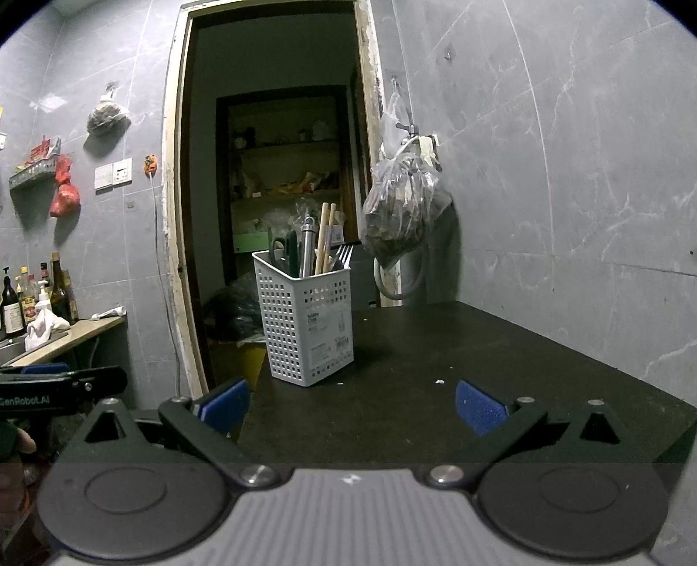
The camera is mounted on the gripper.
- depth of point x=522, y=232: 56.2 centimetres.
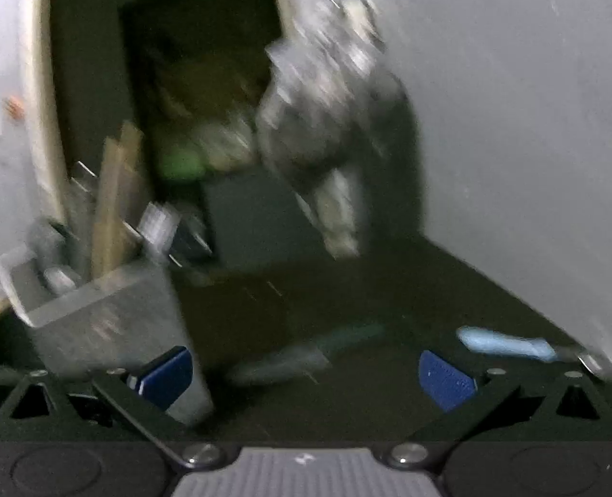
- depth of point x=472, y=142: 40.3 centimetres.
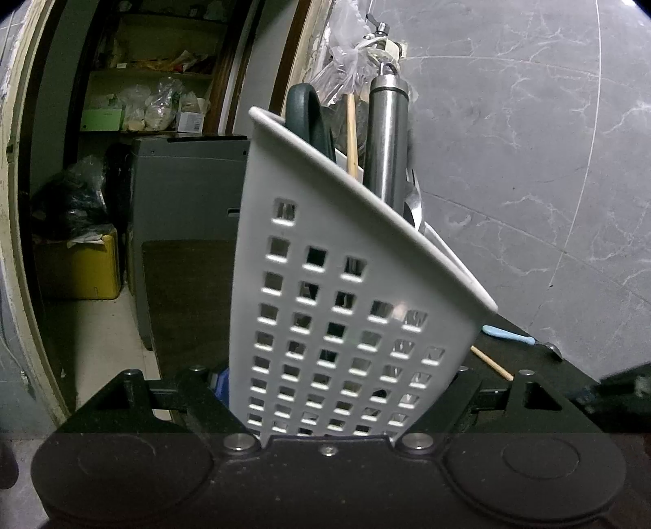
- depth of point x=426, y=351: 9.0 centimetres.
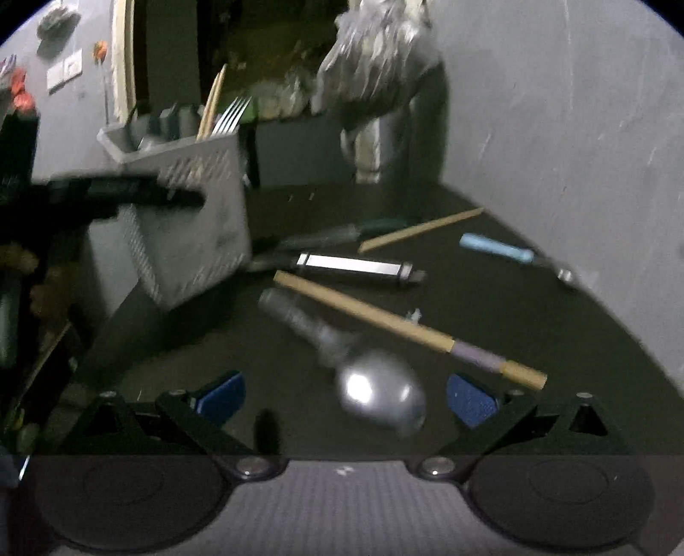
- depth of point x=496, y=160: 41.2 centimetres.
